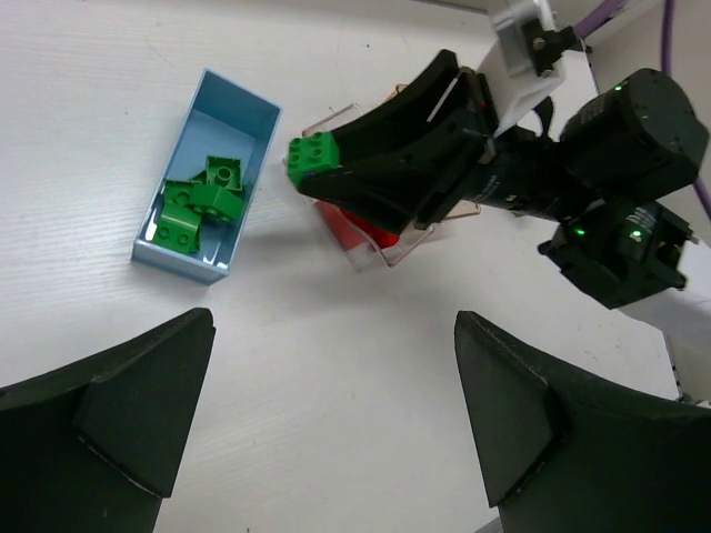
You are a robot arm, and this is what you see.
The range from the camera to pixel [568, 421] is 7.2 cm.
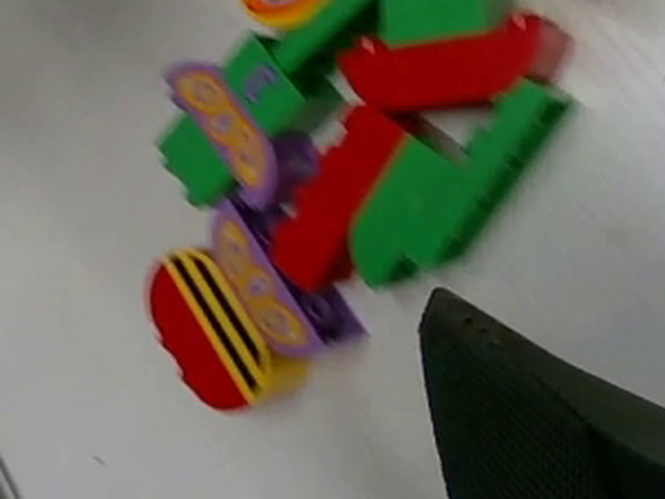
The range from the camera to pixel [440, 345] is 14.1 cm.
